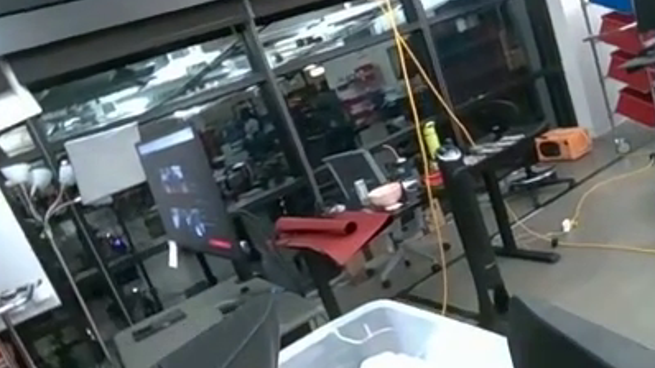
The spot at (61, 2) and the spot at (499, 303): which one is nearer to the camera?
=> The spot at (499, 303).
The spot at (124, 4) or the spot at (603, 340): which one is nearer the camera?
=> The spot at (603, 340).
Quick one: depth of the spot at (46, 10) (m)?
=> 3.40 metres.
